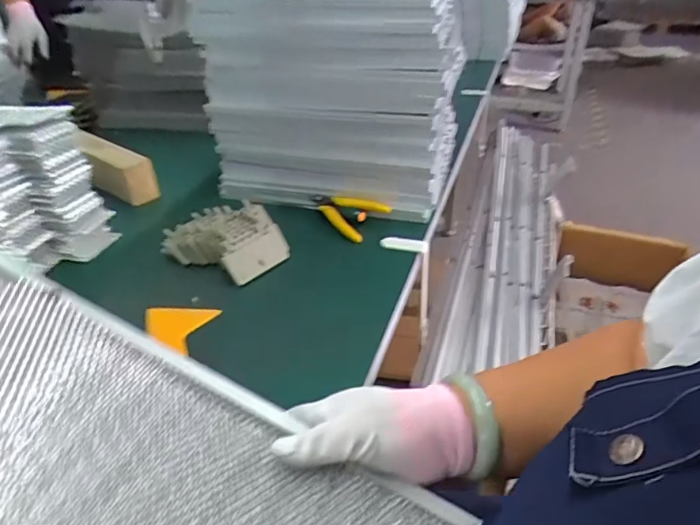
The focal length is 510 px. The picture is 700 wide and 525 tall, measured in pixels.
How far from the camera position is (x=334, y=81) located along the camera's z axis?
664 millimetres

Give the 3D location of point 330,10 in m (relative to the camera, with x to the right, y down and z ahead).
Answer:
(-0.024, -0.305, 0.630)

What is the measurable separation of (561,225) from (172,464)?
3.178 ft

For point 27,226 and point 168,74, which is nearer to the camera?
point 27,226

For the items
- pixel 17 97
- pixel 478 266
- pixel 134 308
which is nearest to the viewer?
pixel 134 308

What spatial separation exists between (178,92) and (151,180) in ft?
1.245

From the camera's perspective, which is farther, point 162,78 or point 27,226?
point 162,78

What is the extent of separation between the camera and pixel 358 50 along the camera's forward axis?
2.108ft

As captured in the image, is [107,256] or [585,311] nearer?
[107,256]

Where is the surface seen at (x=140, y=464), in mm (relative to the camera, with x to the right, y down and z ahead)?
(-130, 126, 312)

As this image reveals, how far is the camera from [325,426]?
1.048 ft

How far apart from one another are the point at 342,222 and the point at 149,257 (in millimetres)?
288

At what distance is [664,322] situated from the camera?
0.290m

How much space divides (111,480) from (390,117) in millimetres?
542

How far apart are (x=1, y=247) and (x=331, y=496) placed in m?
0.501

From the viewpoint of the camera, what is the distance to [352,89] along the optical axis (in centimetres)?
67.1

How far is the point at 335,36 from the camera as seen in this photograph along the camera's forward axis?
0.630m

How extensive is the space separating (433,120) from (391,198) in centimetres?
12.0

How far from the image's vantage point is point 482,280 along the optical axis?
900 mm

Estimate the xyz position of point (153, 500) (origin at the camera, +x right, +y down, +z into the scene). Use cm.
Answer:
(-11.9, 14.3, 30.2)

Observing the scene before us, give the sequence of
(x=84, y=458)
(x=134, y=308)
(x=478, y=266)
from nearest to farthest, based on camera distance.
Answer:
(x=84, y=458)
(x=134, y=308)
(x=478, y=266)

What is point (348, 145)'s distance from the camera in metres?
0.715

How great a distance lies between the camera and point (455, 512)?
0.320m
